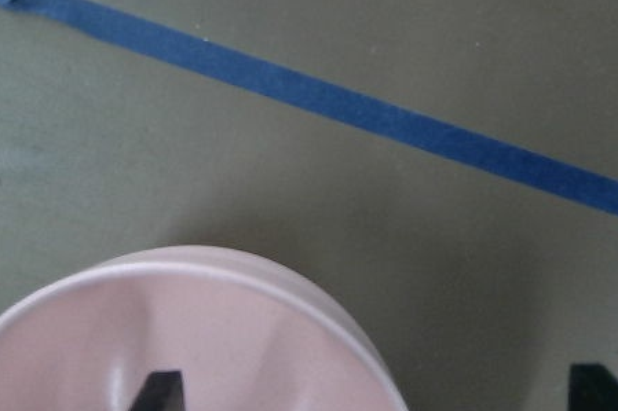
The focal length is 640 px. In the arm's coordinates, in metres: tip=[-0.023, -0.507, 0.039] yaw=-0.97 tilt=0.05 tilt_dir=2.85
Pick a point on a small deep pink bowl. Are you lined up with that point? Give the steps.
Small deep pink bowl: pixel (292, 397)
Spot straight below the gripper: (372, 383)
Error right in the image ~ -0.024 m
Error up in the image ~ -0.023 m
Image right, in the arm's axes = (cos(yaw), sin(yaw)) = (cos(-0.97), sin(-0.97)) = (0.565, -0.825)
Image up, in the arm's axes = (-sin(yaw), cos(yaw)) = (0.825, 0.565)
Move = error right * image right + error up * image up = -0.024 * (0.565, -0.825) + (-0.023) * (0.825, 0.565) = (-0.033, 0.007) m
Target = tip + move = (-0.023, -0.507) + (-0.033, 0.007) = (-0.056, -0.500) m
Distance to move = sqrt((-0.033)**2 + 0.007**2) = 0.034 m
Lined up (within 0.02 m)? 0.034 >= 0.02, so no
